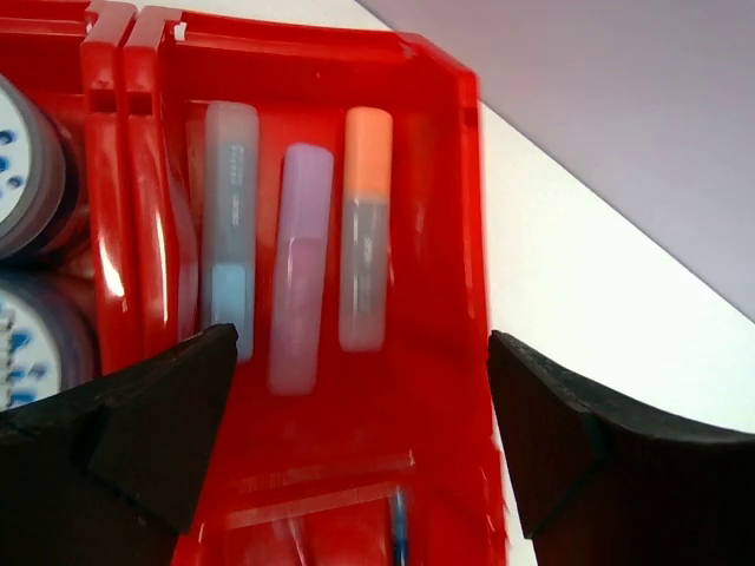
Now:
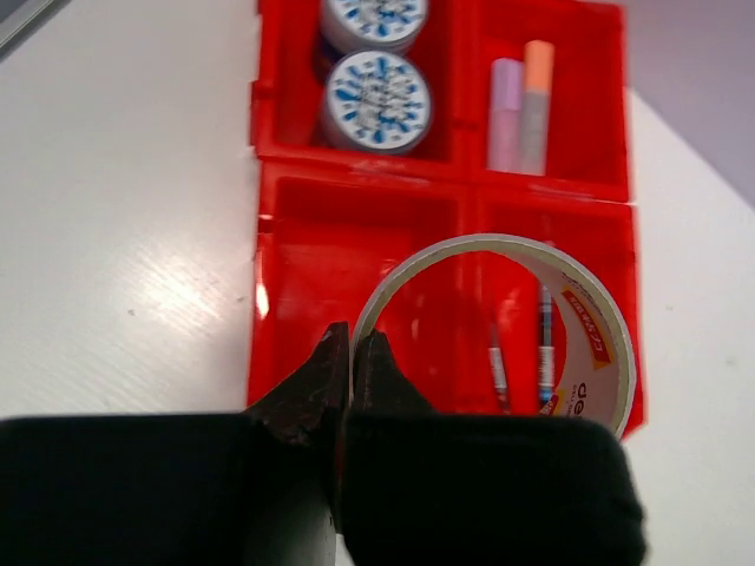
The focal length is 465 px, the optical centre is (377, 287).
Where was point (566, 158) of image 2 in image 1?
[415, 314]
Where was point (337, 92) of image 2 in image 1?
out of view
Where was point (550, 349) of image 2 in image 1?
out of view
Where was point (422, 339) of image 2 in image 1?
out of view
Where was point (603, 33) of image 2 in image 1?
[447, 123]
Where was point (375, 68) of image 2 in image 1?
out of view
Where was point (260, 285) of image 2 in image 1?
out of view
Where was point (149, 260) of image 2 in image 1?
out of view
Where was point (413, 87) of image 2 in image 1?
[19, 337]
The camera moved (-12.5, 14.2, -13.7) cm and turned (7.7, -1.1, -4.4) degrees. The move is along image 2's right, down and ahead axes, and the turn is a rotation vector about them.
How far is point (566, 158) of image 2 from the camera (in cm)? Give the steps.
Same point in image 1: (415, 314)
Lens distortion: small
Corrected for the turn = (415, 314) rotated by (-7.7, 1.1, 4.4) degrees = (420, 381)
Parallax in y = 381 - 158 = 223 px
Pixels from centre = 381 - 287 = 94 px
Depth = (focal length · move down - pixels from centre · move ahead) / parallax = (465 · 14.2 - 94 · (-13.7)) / 223 = (6603 - (-1287.8)) / 223 = 7890.8 / 223 = 35.4 cm
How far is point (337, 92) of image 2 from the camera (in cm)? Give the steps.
Same point in image 1: out of view, so can't triangulate
Depth ≈ 25.8 cm
